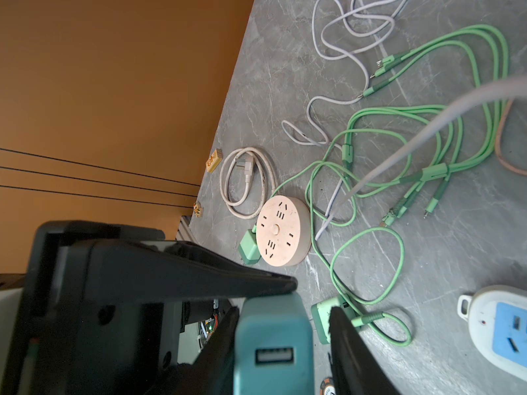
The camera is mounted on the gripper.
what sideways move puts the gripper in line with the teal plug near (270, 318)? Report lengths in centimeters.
That's 0.5 centimetres left.

